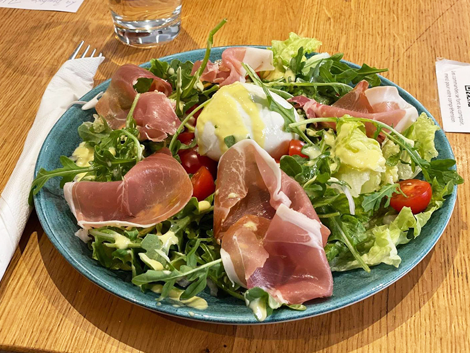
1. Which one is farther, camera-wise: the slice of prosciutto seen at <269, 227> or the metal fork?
the metal fork
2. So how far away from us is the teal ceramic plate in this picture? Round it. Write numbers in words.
forty centimetres
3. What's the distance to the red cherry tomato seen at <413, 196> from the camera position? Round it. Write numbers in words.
forty-five centimetres
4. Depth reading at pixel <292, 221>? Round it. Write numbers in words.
forty centimetres
